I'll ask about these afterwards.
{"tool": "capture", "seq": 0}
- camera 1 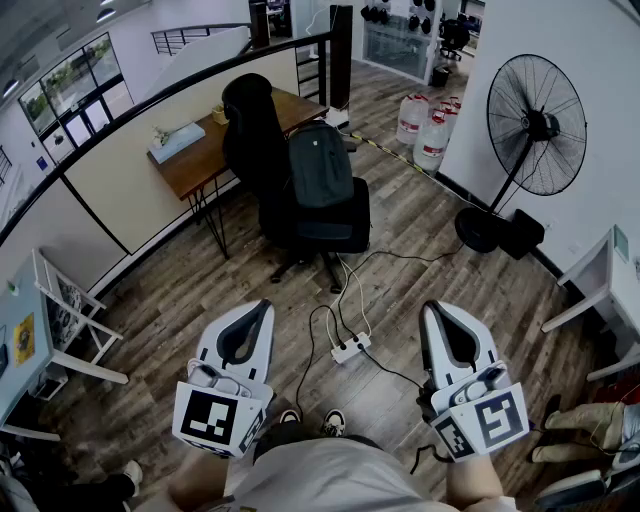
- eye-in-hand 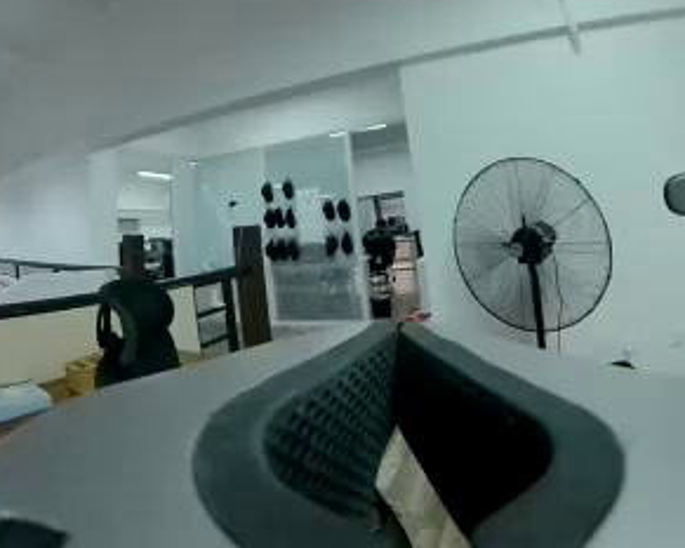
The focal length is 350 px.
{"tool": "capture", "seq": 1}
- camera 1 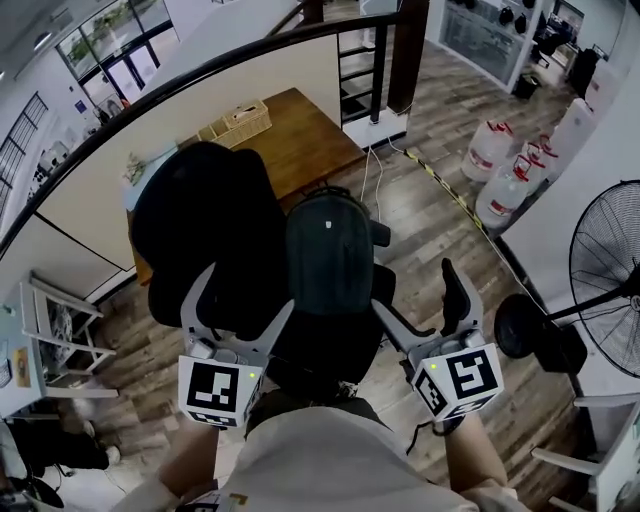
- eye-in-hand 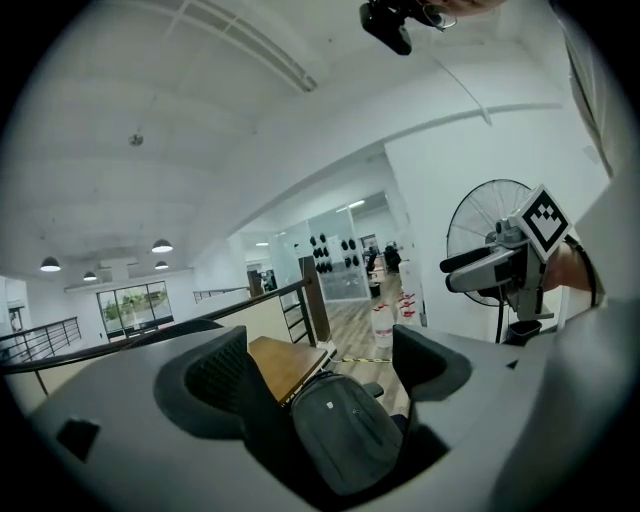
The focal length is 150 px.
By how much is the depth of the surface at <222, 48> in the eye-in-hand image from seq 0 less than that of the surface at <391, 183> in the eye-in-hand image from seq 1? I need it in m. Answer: 0.63 m
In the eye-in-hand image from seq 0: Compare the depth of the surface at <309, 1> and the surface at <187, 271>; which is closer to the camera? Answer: The surface at <309, 1>
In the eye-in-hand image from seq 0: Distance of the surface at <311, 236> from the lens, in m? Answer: Approximately 4.54 m
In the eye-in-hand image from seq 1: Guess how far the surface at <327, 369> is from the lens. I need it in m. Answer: Approximately 1.44 m
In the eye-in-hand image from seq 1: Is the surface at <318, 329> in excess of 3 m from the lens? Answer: No
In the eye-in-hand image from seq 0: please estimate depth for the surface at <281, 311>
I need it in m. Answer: Approximately 4.98 m
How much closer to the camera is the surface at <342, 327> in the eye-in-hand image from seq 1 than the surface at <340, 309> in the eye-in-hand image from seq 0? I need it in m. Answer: 2.21 m
